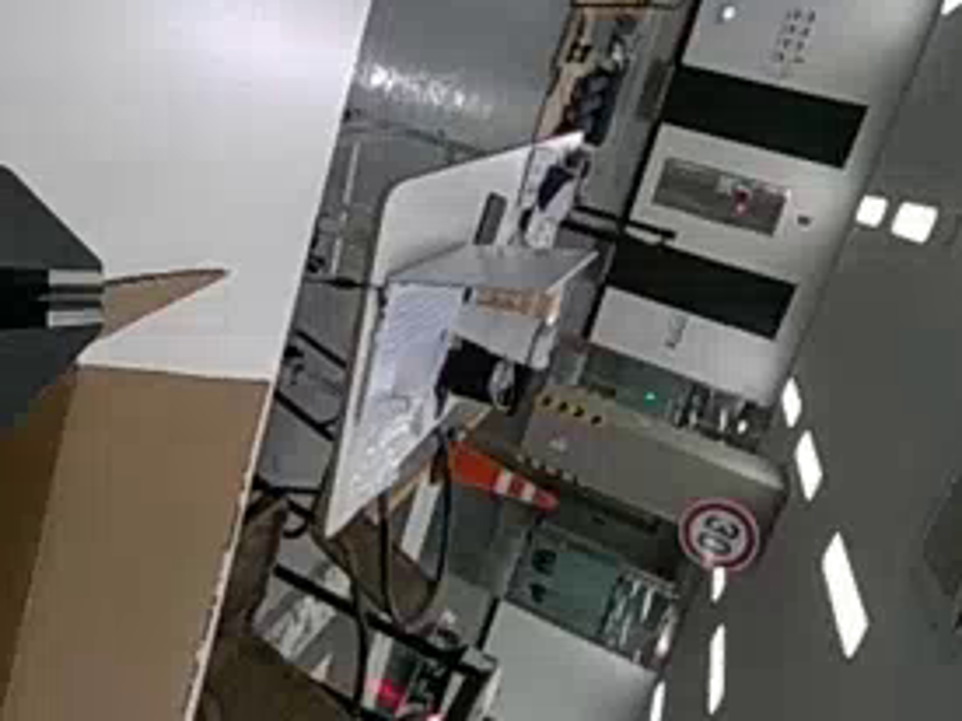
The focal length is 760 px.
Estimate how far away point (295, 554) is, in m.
3.386
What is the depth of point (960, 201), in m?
5.508
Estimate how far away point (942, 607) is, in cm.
349.2
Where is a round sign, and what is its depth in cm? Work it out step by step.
Position in the image: (718, 526)
Opposite edges: (680, 535), (757, 535)
Size in pixels = 757 - 680 = 77 px
Physical size ≈ 44.4 cm
Depth = focal length · physical size / size in pixels = 760 · 44.4 / 77 = 438.2 cm
